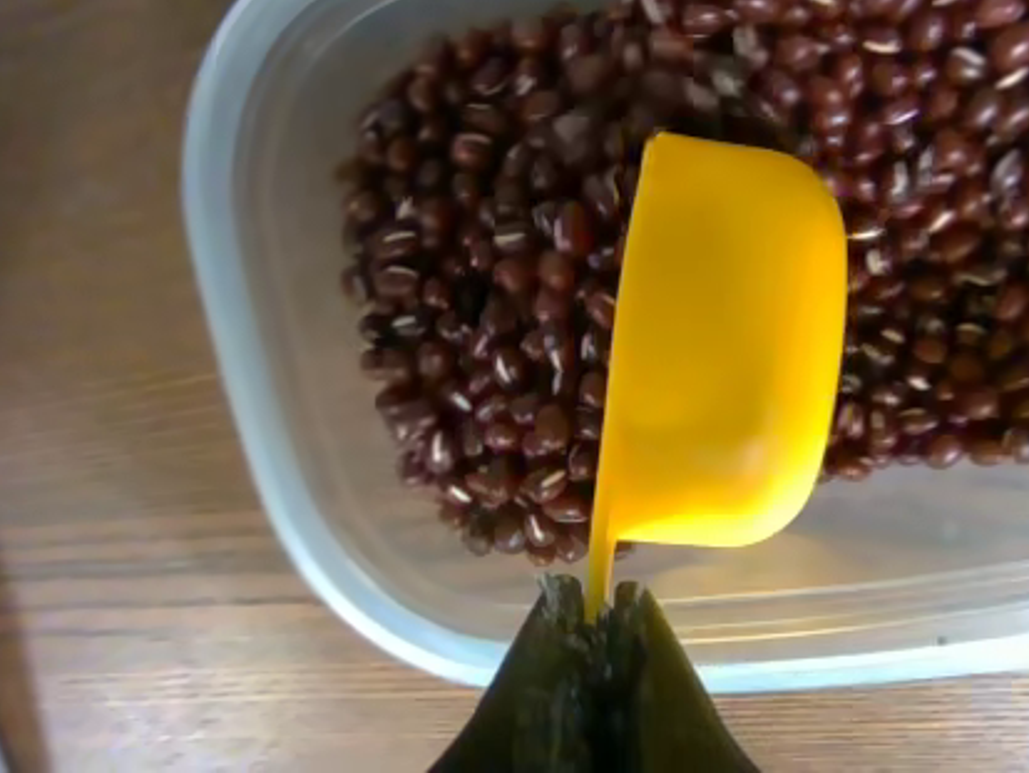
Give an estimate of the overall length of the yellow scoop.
5.3 cm

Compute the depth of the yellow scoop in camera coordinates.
10.2 cm

